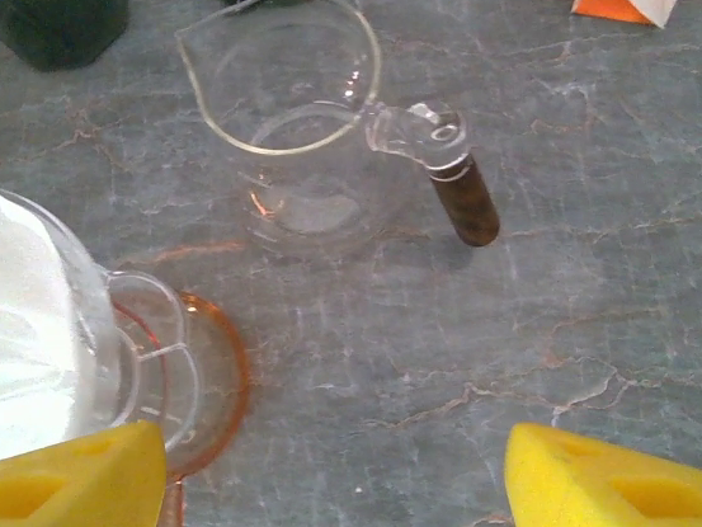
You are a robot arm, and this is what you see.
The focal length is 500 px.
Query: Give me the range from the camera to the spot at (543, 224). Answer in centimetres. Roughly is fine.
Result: Somewhere near 29 cm.
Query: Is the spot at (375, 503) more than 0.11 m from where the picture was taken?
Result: yes
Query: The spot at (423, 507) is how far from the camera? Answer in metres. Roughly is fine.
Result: I'd estimate 0.26 m.
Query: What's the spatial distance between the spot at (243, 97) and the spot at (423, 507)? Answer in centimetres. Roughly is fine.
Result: roughly 26 cm
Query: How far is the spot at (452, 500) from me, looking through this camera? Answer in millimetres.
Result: The camera is 262 mm from the spot at (452, 500).
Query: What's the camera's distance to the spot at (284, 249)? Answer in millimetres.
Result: That's 294 mm.
